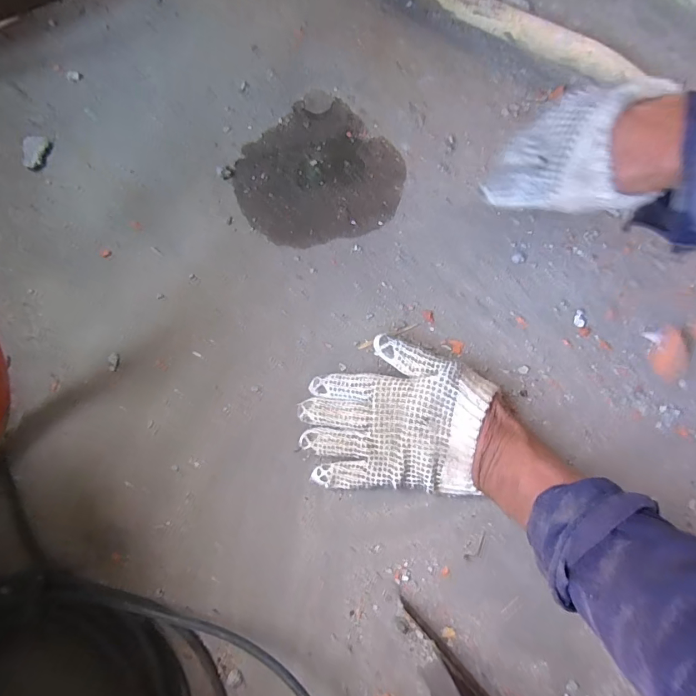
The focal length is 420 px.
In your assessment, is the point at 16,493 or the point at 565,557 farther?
the point at 16,493

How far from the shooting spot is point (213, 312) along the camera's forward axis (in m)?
0.401

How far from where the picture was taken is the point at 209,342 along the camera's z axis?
1.298 ft

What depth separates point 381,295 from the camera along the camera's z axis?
402mm

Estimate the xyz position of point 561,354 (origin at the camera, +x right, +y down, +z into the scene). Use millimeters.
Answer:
(195, 6, 386)

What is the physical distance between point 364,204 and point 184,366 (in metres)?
0.232

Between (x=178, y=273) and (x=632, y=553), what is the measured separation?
408mm

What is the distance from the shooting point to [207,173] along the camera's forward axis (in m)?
0.422

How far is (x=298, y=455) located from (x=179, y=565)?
0.446 feet

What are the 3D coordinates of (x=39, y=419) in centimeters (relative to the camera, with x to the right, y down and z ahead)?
(-28.2, 6.5, 38.7)

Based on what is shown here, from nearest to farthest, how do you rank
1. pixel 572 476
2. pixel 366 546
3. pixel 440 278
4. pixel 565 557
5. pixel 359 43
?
pixel 565 557
pixel 572 476
pixel 366 546
pixel 440 278
pixel 359 43

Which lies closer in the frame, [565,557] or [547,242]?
[565,557]

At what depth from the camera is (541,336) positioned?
1.277ft

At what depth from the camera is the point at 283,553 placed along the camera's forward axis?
365mm

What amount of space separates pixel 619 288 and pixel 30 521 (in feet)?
1.864

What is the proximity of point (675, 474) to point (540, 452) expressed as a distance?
0.534 feet

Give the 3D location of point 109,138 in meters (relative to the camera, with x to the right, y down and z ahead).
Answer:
(-0.244, -0.214, 0.432)

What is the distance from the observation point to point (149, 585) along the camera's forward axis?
359 mm

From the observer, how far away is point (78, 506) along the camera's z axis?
0.371 metres

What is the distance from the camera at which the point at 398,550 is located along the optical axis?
36.4cm

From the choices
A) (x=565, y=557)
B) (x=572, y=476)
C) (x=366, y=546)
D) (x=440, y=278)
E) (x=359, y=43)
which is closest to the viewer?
(x=565, y=557)

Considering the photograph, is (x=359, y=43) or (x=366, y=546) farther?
(x=359, y=43)

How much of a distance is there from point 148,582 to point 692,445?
1.592 ft
